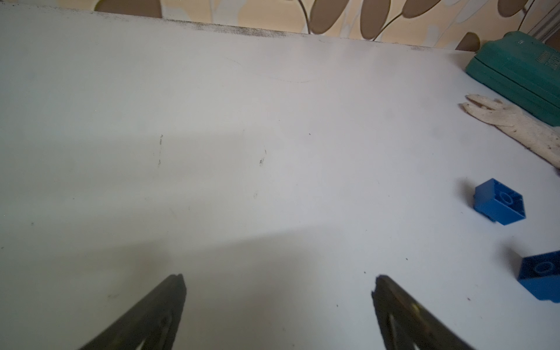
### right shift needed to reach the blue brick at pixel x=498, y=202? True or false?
True

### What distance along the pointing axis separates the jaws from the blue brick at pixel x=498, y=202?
9.9 centimeters

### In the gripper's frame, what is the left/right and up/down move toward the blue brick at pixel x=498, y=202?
Right by 21.9 centimeters, down by 2.3 centimeters

